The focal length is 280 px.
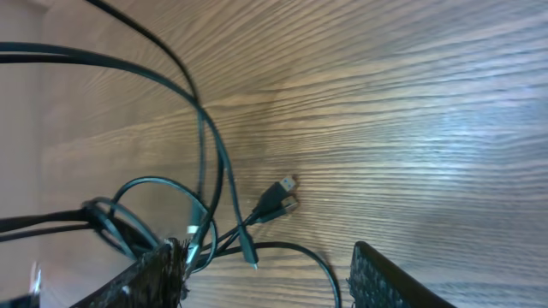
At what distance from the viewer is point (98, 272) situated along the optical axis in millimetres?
520

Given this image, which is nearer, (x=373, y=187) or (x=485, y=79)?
(x=485, y=79)

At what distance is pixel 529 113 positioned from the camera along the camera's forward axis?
171 millimetres

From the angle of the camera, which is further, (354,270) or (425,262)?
(425,262)

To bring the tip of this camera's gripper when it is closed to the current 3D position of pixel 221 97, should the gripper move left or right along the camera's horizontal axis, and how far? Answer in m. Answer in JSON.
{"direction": "left", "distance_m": 0.060}

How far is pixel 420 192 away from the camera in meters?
0.206

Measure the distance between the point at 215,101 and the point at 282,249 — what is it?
0.189 m

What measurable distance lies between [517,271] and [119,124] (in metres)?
0.538

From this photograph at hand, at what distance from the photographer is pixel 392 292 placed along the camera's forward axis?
0.064 metres

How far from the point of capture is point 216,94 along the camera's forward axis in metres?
0.339

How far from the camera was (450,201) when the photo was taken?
195 millimetres

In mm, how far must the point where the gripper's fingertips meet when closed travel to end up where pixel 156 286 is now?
39

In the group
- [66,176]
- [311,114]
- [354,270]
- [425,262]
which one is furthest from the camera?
[66,176]

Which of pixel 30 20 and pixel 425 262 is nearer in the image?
pixel 425 262

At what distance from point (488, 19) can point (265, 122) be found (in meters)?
0.195

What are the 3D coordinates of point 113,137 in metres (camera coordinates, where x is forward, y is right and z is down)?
(0.498, -0.285, -0.027)

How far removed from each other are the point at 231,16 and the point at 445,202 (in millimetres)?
292

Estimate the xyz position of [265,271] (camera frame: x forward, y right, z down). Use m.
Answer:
(0.289, -0.007, 0.125)

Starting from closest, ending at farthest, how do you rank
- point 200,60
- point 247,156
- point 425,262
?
1. point 425,262
2. point 247,156
3. point 200,60

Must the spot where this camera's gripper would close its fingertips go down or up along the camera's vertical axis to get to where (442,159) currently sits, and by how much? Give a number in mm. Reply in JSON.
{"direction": "up", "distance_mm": 30}

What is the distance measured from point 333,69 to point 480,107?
0.115 meters

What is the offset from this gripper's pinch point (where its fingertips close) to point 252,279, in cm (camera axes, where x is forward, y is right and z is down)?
(20.4, -2.1, 10.2)

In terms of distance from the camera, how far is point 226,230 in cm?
32.4

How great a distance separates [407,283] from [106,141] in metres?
0.566

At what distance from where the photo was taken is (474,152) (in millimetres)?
187

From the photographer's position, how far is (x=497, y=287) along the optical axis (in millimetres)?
178

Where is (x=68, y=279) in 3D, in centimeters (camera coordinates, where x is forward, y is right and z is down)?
(61.1, -45.0, 28.2)
